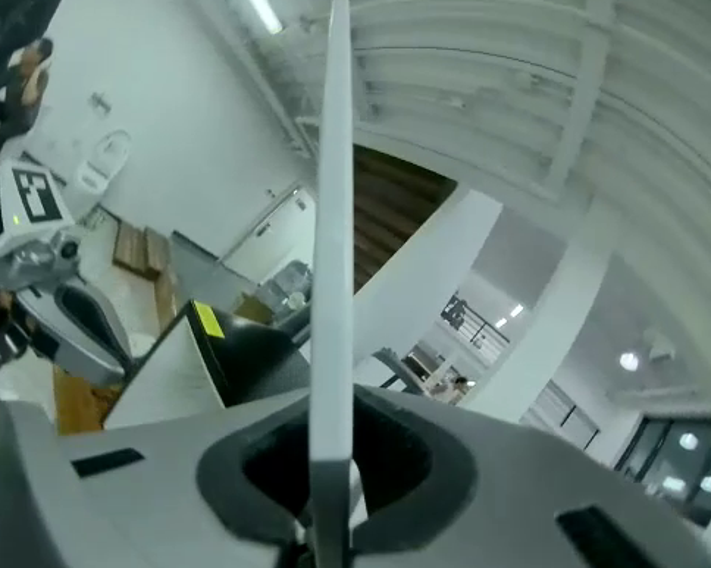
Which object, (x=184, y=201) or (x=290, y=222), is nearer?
(x=184, y=201)

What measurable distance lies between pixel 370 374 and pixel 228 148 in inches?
129.37

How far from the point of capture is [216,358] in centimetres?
28.2

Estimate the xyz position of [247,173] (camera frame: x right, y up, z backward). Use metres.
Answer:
(-1.619, 1.673, -2.928)

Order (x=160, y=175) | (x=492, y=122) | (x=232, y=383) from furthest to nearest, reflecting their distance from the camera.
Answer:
(x=160, y=175) > (x=492, y=122) > (x=232, y=383)

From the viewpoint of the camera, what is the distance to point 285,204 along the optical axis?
144.74 inches

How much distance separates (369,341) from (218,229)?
3.101 m

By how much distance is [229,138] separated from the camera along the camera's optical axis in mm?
2432

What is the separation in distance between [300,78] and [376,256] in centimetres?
236.4

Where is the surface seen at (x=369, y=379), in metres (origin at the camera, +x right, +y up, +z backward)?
(0.100, -0.655, -1.461)

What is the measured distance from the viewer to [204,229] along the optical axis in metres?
3.057

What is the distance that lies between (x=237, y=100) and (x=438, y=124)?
2.536 metres

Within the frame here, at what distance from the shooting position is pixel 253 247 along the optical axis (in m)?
3.837

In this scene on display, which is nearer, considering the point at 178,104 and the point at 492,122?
the point at 492,122

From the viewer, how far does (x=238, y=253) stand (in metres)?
3.719

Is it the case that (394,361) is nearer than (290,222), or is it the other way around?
(394,361)

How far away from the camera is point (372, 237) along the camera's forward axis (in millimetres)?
2781

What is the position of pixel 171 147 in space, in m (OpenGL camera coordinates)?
(-2.310, 1.736, -2.006)

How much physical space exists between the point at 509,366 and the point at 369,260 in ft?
7.462

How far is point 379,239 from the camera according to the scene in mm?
2720

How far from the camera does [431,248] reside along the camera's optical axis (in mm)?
1610

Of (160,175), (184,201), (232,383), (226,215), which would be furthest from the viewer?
(226,215)

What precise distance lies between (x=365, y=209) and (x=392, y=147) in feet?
3.186
